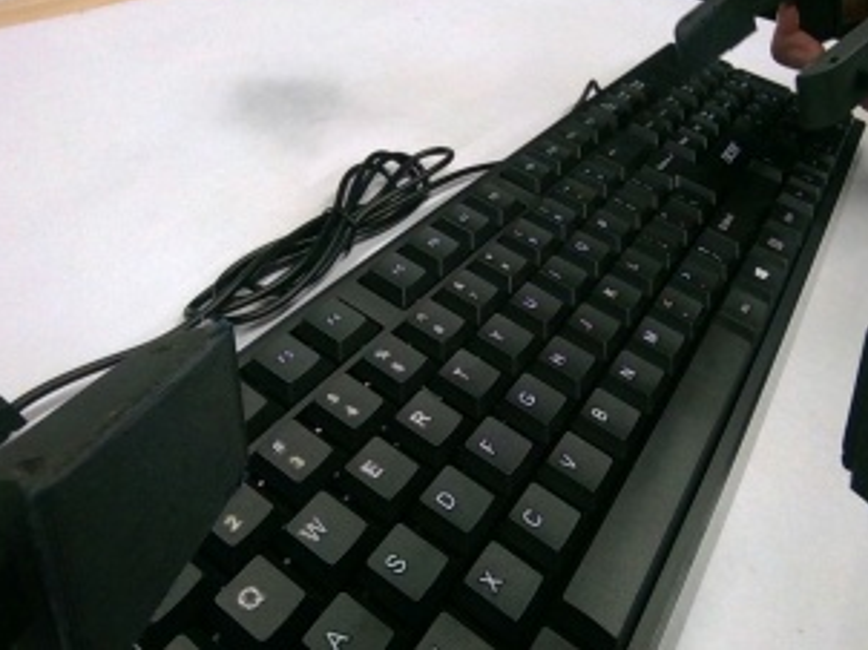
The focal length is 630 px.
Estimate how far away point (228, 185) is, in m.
0.26
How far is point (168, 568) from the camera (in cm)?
7.1
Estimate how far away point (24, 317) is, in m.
0.19
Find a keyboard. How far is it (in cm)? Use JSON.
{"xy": [504, 392], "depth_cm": 18.0}
